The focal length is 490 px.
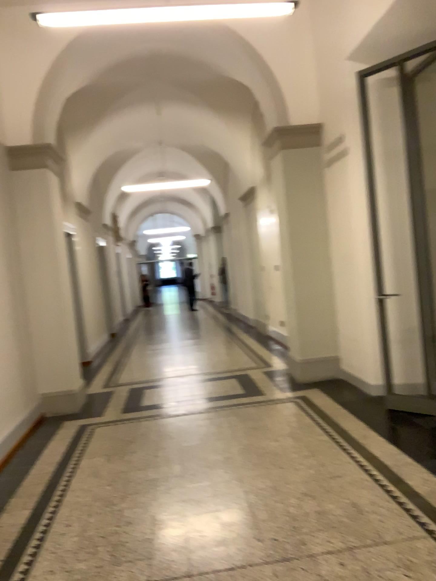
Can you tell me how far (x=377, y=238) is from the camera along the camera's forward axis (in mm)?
4527

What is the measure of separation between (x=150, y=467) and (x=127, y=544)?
1.05m

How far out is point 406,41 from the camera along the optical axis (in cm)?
403

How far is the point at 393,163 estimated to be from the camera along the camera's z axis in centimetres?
469

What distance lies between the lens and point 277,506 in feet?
9.60

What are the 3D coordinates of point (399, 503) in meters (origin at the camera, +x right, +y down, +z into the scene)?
(1.04, 1.24, 2.83)

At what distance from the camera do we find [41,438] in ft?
15.2

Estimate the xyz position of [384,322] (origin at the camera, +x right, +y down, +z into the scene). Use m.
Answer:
(1.56, 0.32, 4.64)

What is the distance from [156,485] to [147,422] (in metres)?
1.53

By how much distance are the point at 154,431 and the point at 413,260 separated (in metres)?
2.93

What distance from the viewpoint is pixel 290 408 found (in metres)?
4.88

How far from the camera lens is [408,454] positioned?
3500 millimetres

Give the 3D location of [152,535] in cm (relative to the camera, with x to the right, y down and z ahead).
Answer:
(-37, 138, 274)

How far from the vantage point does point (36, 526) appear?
9.77 feet

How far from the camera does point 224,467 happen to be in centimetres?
359

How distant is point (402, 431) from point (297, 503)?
1.43 metres
